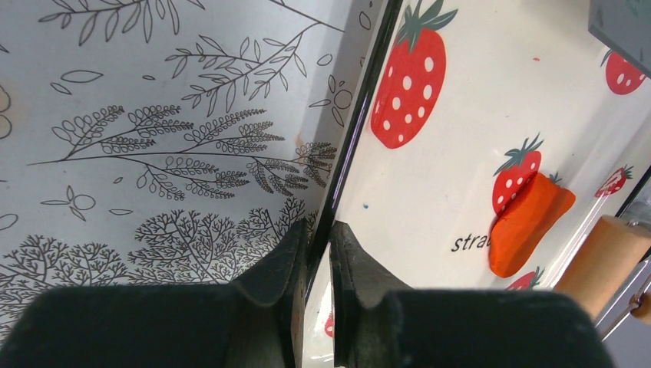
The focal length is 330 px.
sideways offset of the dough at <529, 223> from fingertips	16.1 centimeters to the right
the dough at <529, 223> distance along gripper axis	6.2 centimeters
